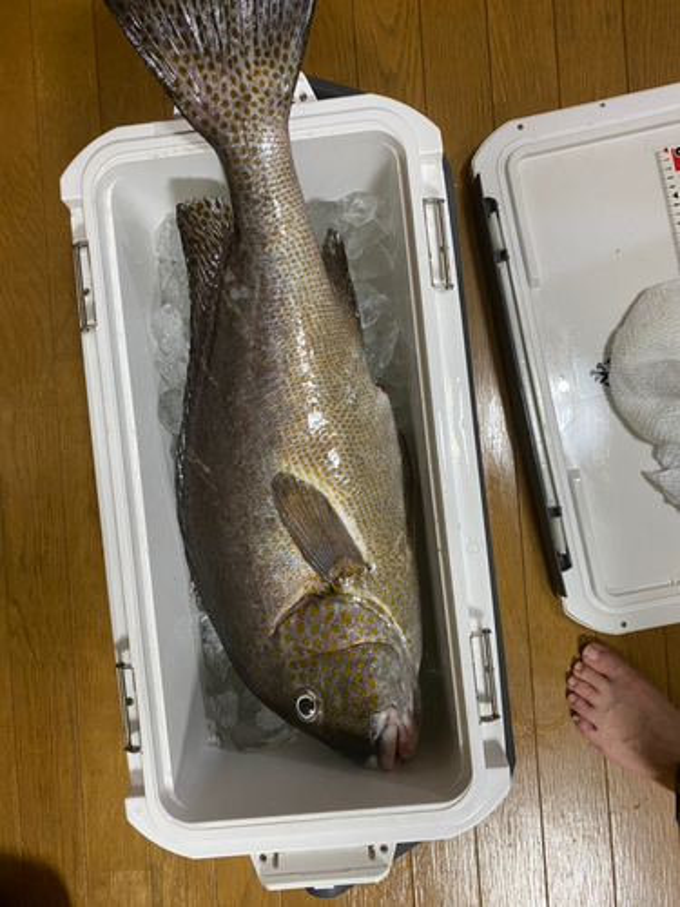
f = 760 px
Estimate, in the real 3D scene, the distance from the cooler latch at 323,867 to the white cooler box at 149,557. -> 11.2 inches
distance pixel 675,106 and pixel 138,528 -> 28.4 inches
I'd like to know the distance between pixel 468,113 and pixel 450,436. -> 18.3 inches
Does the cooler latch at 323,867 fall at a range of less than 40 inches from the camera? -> yep
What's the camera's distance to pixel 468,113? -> 34.6 inches
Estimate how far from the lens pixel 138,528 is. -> 25.2 inches
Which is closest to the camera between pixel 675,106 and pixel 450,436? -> pixel 450,436
